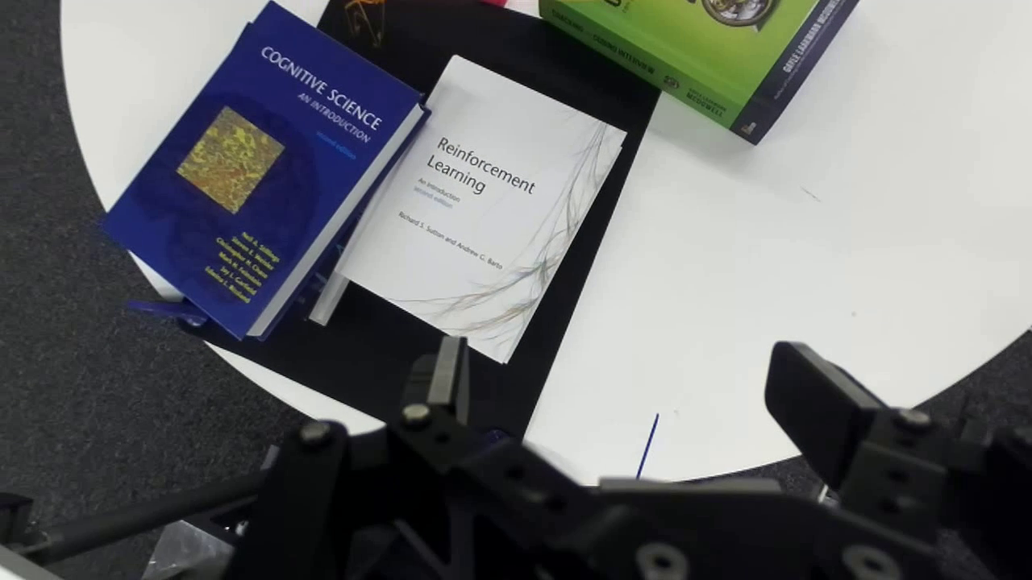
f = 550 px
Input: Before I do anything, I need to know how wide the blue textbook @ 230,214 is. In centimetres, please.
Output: 25.5 cm
